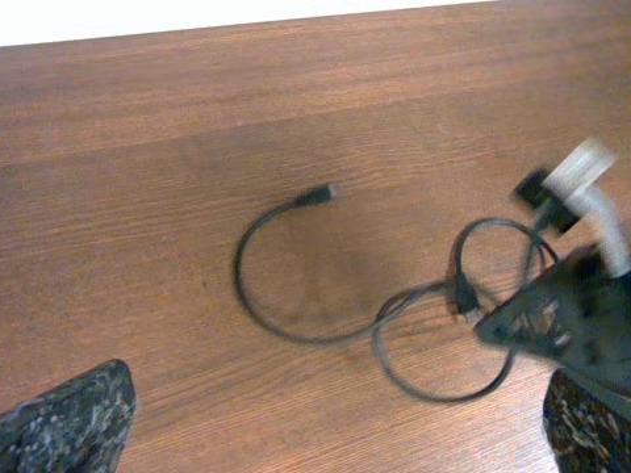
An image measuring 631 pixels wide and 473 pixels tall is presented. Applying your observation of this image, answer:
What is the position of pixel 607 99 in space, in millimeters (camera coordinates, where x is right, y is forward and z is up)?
(413, 568, 194)

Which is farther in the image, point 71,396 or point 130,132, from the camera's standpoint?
point 130,132

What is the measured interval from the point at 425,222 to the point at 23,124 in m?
0.433

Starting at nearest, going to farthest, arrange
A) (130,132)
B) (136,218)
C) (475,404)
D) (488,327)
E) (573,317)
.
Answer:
(573,317) → (488,327) → (475,404) → (136,218) → (130,132)

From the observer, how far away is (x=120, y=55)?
1.653 feet

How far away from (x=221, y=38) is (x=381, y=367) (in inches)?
16.81

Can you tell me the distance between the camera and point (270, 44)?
0.535 metres

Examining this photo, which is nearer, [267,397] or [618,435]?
[618,435]

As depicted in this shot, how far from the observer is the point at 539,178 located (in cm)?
24.6

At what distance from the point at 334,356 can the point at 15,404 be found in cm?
26.5

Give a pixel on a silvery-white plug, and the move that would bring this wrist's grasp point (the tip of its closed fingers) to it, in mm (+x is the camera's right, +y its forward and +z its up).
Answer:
(580, 178), offset (148, 141, 68)

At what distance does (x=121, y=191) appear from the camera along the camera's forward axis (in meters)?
0.442

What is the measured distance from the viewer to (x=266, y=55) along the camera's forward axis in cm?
52.8

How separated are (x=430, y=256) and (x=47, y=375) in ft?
1.205

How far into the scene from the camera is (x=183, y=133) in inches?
18.67

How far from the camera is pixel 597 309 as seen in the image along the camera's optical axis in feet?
0.730

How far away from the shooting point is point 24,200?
428mm

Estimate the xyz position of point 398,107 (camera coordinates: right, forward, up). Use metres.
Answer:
(0.103, 0.520, 0.160)
